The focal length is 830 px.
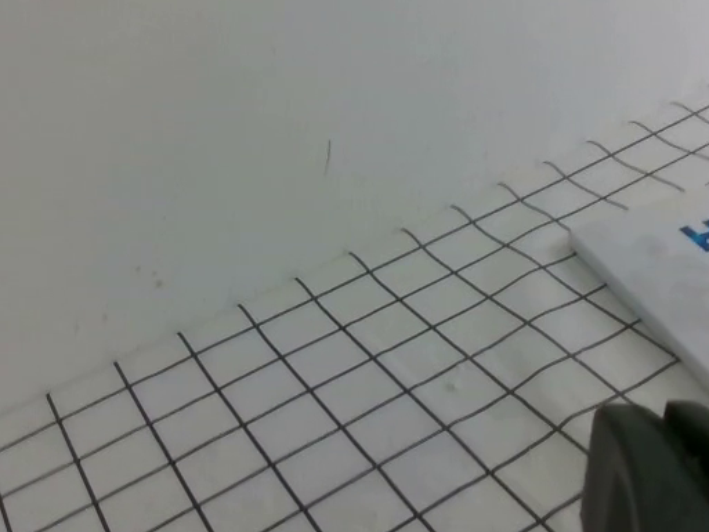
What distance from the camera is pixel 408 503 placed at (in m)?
0.494

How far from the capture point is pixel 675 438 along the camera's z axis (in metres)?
0.100

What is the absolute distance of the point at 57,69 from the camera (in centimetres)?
48.3

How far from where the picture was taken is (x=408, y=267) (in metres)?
0.679

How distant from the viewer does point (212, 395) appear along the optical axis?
586 mm

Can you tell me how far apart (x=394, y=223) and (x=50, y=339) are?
0.958ft

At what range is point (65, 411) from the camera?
59.2cm

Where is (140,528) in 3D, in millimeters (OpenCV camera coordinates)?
(-128, 157, 500)

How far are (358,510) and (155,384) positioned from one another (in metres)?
0.192

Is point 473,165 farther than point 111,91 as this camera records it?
Yes

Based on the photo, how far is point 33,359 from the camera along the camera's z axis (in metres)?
0.587

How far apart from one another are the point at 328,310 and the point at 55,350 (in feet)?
0.664

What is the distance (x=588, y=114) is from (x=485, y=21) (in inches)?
6.97

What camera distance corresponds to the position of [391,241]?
2.340ft

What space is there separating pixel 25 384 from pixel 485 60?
42.8 cm

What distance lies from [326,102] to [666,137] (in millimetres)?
364

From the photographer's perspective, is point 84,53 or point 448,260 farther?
point 448,260

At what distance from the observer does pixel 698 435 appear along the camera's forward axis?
101 millimetres

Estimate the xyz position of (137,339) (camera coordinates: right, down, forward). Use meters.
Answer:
(-0.165, 0.056, 0.629)

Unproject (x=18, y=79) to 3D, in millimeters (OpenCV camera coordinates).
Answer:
(-192, -107, 473)
